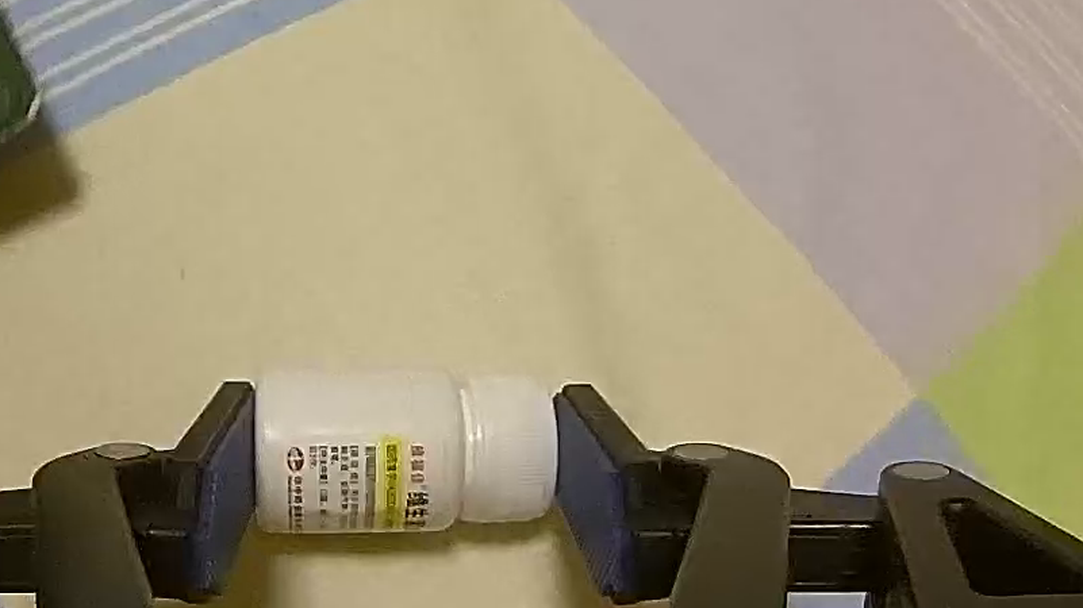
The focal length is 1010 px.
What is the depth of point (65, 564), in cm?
7.1
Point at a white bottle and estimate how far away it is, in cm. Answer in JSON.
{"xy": [380, 451], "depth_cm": 13.1}
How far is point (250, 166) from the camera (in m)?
0.190
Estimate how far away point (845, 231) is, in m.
0.197
